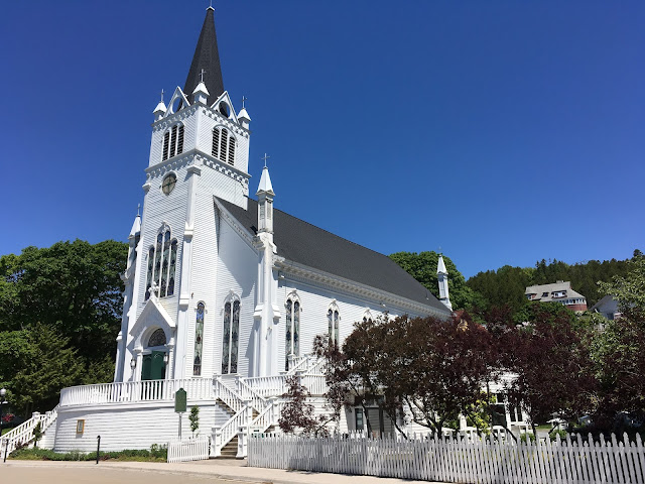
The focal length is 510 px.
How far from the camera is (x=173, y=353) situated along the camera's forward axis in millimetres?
27922

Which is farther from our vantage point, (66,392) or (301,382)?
(66,392)

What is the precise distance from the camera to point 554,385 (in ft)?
43.6

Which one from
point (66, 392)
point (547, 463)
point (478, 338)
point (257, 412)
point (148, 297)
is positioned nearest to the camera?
point (547, 463)

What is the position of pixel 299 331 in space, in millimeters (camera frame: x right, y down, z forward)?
(-1316, 5175, 29781)

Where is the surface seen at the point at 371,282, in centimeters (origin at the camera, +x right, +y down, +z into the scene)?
(362, 302, 3797)

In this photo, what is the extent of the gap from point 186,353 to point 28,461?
8490 mm

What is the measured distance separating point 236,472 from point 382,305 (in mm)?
22497

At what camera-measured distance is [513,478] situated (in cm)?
1232

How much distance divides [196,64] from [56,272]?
19127 millimetres

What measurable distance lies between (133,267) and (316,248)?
1274 centimetres

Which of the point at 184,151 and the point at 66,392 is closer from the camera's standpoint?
the point at 66,392

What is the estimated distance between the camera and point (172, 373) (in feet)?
90.0

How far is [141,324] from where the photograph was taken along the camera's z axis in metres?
30.1

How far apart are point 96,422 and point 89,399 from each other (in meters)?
1.59

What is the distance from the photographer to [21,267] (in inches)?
1620

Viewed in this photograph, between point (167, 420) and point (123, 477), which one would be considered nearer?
point (123, 477)

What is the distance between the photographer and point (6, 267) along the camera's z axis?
4338 cm

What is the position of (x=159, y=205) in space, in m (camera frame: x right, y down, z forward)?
(-10.55, -2.38, 33.28)

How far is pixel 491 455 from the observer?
1284 cm

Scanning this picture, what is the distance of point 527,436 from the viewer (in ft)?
40.6

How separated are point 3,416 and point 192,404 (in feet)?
124

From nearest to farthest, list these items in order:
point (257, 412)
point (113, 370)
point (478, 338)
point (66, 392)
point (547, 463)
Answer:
point (547, 463), point (478, 338), point (257, 412), point (66, 392), point (113, 370)
